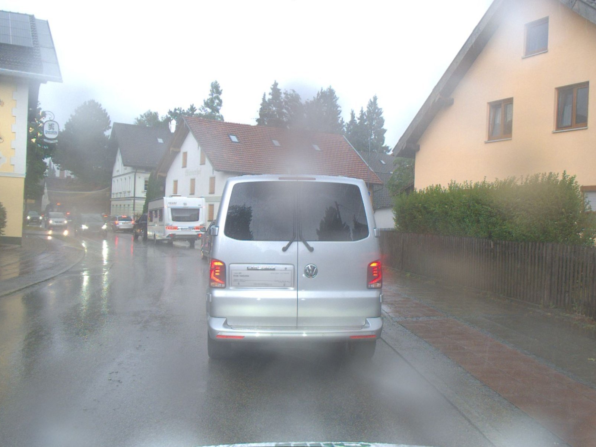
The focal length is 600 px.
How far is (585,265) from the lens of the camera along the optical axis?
914cm

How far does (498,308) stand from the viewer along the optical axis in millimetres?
10815

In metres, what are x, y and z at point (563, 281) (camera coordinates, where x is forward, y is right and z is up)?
(9.66, 4.23, -0.88)

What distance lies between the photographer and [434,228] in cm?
1499

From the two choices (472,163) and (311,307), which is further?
(472,163)

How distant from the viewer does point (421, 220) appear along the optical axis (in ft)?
51.1

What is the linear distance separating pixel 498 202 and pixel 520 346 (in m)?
5.02

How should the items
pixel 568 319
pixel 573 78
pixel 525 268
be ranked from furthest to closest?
pixel 573 78 > pixel 525 268 > pixel 568 319

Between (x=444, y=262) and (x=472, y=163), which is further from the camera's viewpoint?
(x=472, y=163)

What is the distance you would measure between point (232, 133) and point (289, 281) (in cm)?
4549

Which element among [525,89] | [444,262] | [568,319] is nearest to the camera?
[568,319]

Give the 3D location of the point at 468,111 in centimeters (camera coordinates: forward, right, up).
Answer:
(1994, 564, 353)

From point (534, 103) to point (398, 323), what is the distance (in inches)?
543

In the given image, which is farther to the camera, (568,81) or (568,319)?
(568,81)

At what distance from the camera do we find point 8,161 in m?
24.8

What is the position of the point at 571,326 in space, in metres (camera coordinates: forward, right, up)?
(8.50, 3.84, -1.37)

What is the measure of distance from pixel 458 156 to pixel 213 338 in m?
16.2

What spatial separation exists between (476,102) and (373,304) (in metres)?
15.3

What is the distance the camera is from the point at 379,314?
5.93 m

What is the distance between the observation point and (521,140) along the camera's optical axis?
17951 millimetres

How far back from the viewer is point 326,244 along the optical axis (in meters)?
5.93

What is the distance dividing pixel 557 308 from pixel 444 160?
38.4 feet

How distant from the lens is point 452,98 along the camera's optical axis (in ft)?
67.7
